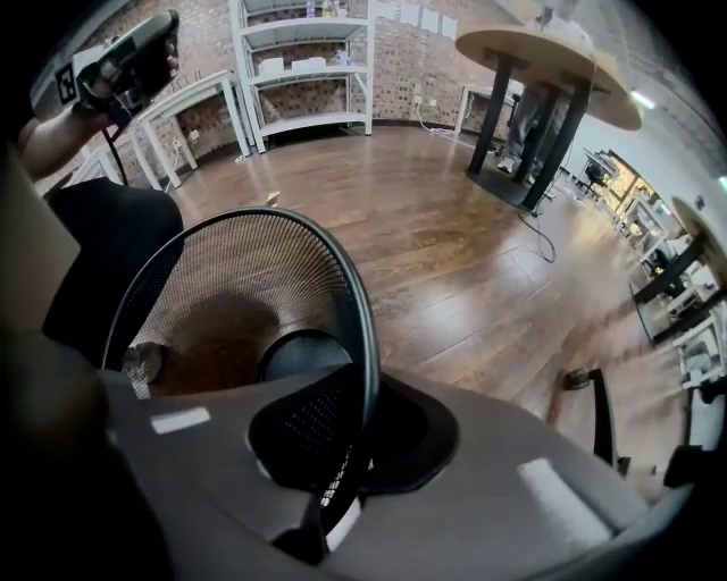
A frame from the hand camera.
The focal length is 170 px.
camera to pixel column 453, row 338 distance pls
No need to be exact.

321 mm

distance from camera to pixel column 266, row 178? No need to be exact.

741 mm

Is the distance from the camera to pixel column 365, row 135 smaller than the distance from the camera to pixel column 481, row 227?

nope

